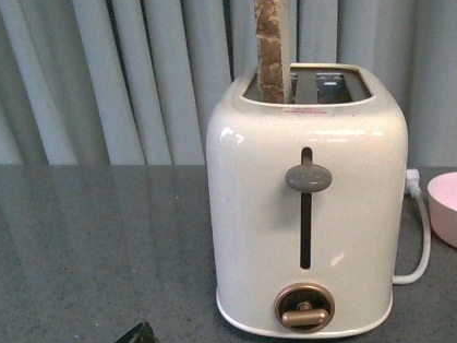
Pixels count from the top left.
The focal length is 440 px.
Prompt: Is a right pan the correct fix for the toaster being off-centre?
Response: yes

Prompt: Turned upside down by a half turn, would the image show the toaster in its right half?
Response: no

